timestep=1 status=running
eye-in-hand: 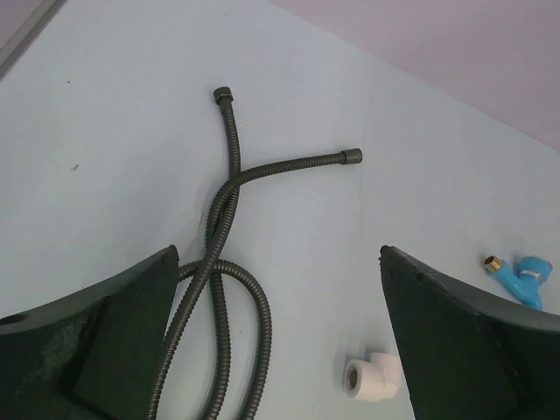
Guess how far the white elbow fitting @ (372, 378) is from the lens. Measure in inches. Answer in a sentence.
It's roughly 13.8 inches from the lens.

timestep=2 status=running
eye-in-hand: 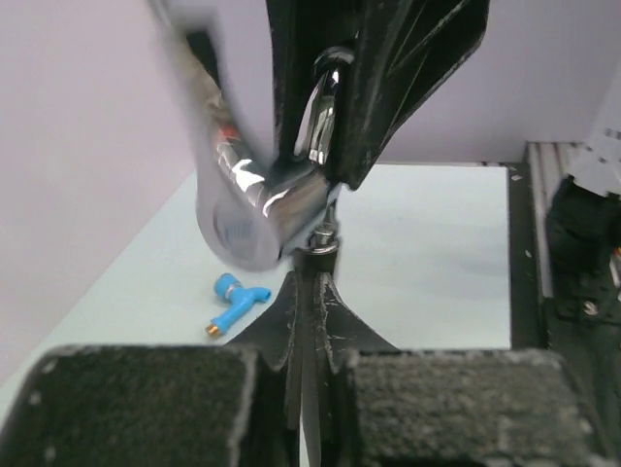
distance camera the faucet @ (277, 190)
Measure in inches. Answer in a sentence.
Its depth is about 4.5 inches.

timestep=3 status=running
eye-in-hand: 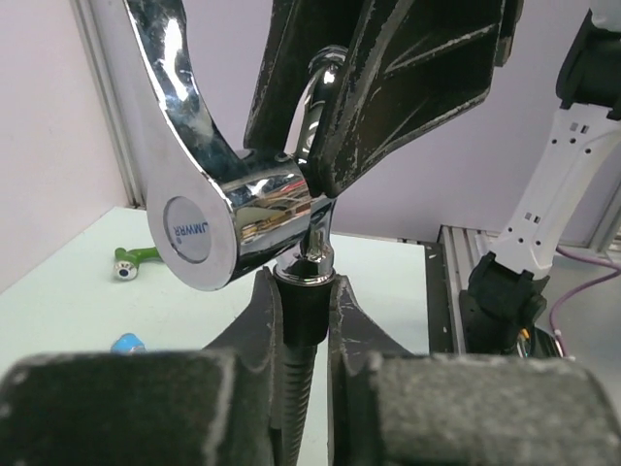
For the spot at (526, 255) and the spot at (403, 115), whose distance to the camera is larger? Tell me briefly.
The spot at (526, 255).

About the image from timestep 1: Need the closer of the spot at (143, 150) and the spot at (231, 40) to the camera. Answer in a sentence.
That's the spot at (143, 150).

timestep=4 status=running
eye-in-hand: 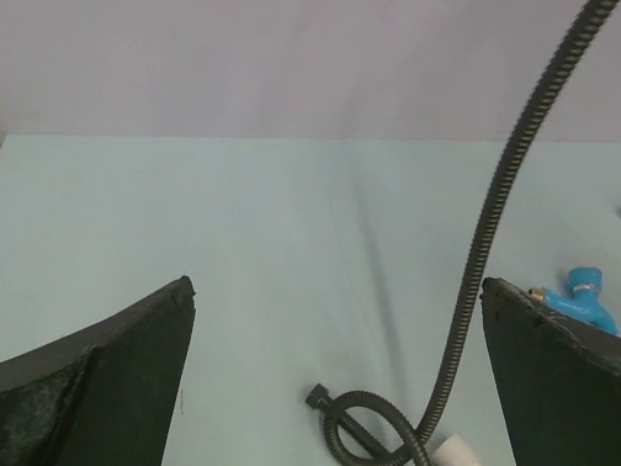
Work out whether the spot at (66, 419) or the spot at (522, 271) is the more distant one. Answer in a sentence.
The spot at (522, 271) sits farther back.

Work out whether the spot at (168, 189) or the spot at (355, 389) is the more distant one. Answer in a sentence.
I'd go with the spot at (168, 189).

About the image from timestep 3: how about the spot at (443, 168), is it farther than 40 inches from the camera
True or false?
False.

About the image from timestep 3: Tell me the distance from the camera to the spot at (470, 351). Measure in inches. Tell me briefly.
Looks like 20.8 inches.

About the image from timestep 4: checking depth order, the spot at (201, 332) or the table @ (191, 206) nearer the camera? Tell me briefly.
The spot at (201, 332).

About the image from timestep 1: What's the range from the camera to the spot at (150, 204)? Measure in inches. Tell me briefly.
About 14.5 inches.

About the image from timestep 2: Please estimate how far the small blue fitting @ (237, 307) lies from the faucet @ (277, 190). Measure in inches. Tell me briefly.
About 19.1 inches, straight-line.

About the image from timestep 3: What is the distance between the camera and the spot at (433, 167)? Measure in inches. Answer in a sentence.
I'd say 29.5 inches.

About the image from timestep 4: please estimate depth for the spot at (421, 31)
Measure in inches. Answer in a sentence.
It's about 24.1 inches away.

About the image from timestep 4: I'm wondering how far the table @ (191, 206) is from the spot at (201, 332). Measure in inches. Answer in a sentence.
The distance is about 7.1 inches.

